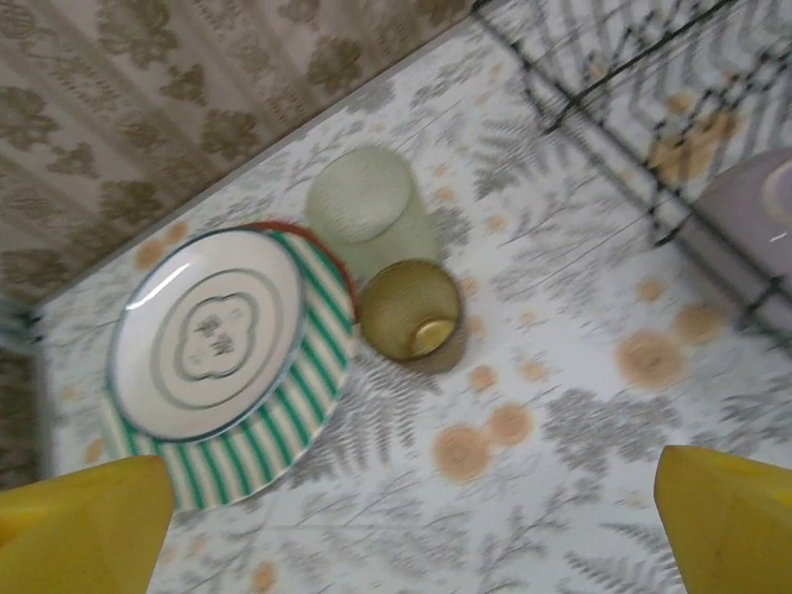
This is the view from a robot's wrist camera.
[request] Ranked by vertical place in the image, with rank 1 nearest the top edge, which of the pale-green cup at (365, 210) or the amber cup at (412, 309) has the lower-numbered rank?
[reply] the pale-green cup
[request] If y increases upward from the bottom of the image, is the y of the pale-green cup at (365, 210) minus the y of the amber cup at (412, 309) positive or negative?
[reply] positive
